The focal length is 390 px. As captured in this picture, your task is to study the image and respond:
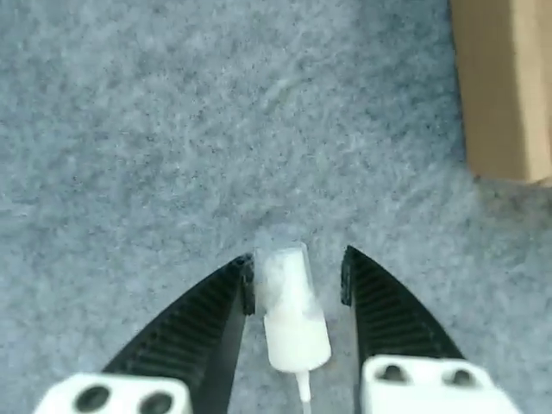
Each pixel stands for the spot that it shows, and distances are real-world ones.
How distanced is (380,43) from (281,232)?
7.4 centimetres

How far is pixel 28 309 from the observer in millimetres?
163

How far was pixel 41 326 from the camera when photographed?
0.16 metres

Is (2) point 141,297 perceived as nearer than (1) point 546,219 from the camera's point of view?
No

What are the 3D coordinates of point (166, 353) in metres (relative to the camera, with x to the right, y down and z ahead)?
(-0.024, 0.033, 0.087)

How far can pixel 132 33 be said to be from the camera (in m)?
0.14

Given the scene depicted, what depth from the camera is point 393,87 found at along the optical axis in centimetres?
13.4

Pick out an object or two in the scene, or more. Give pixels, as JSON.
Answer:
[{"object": "thin dip tube", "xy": [303, 391]}]

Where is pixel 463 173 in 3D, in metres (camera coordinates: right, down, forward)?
(0.066, -0.011, 0.136)

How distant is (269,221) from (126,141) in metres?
0.06

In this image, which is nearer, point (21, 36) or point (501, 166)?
point (501, 166)

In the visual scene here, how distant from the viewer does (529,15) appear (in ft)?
0.29

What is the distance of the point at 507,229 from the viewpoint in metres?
0.14

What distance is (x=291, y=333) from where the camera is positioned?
0.12 m

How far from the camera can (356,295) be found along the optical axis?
0.11m

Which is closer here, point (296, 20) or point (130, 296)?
point (296, 20)

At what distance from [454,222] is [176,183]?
10.3 centimetres

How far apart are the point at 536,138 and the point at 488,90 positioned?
22mm
